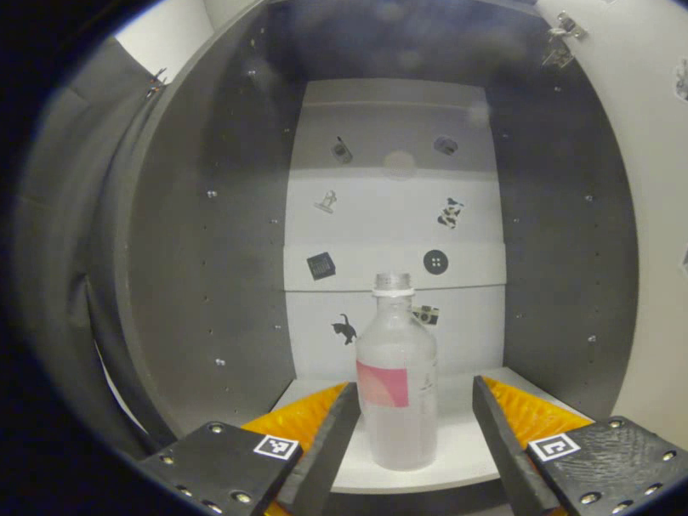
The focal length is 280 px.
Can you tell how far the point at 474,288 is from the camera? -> 410 millimetres
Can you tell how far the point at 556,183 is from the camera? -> 241 millimetres
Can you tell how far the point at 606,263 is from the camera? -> 166 millimetres
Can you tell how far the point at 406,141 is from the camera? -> 440 millimetres
